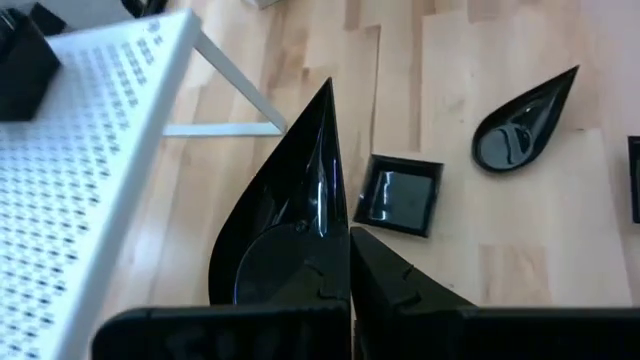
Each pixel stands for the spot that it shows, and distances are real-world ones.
What's the distance between point column 453, row 57 and point column 27, row 336? No need to be exact. Write numbers in words.
three hundred seventy-three millimetres
Is it point column 569, row 199 or point column 453, row 57 that's farther from the camera?
point column 453, row 57
Could you estimate how far point column 605, row 153 is from the camera? No need to be exact. Write numbers in words.
two hundred thirty-nine millimetres
Between point column 156, row 59 and point column 27, row 336, which is at greater depth?
point column 156, row 59
Can you tell me which is farther away, point column 540, row 59 or point column 343, row 18?
point column 343, row 18
